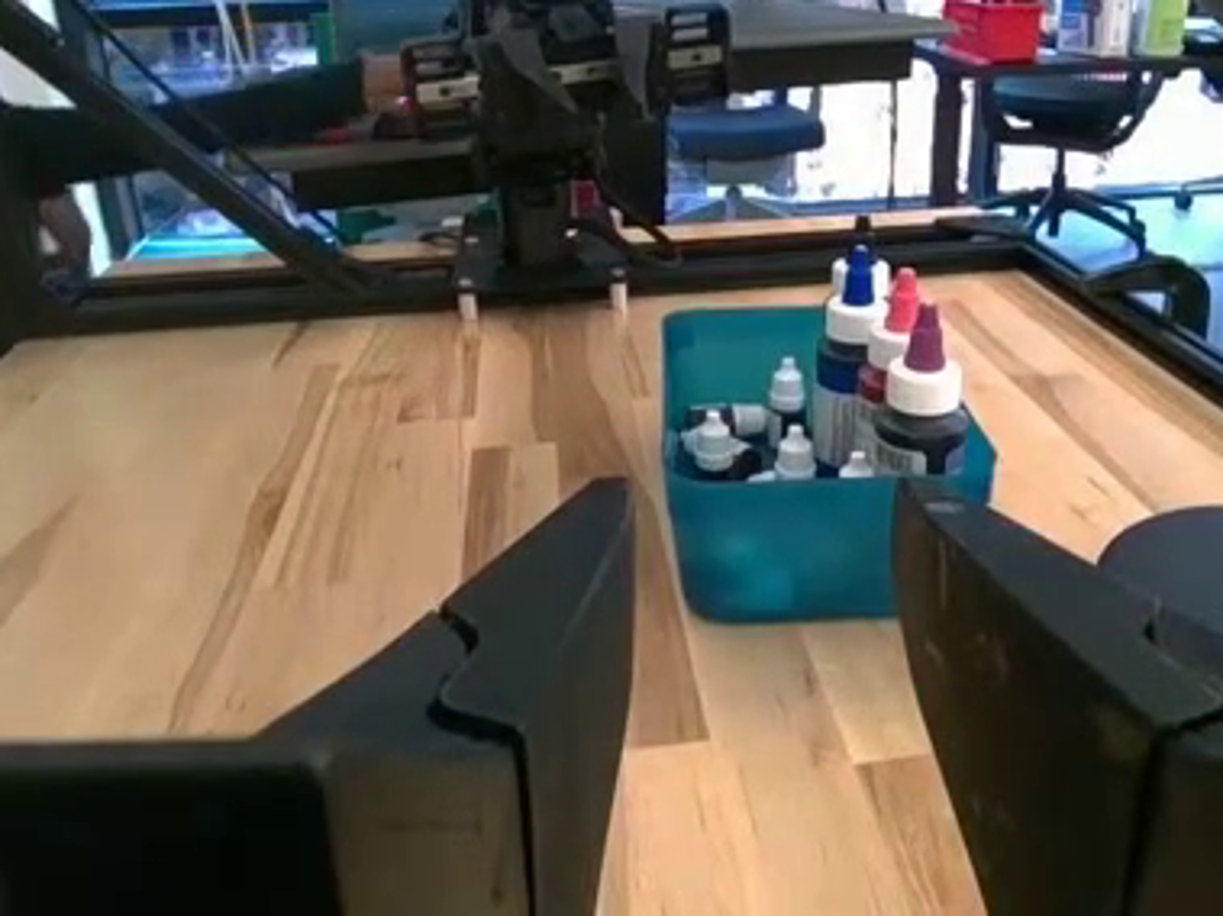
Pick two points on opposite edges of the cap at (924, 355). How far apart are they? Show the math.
True size ≈ 4.1 cm
Edges: (924, 304), (924, 414)
Size in the image = 414 − 304 = 110 px
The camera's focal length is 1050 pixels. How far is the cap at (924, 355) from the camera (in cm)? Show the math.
Distance = focal length × true size / size in the image = 1050 × 4.1 / 110 = 39.1 cm
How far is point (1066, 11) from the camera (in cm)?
234.5
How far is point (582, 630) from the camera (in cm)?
7.5
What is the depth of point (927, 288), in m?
0.77
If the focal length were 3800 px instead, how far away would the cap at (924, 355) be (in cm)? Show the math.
Distance = focal length × true size / size in the image = 3800 × 4.1 / 110 = 141.6 cm
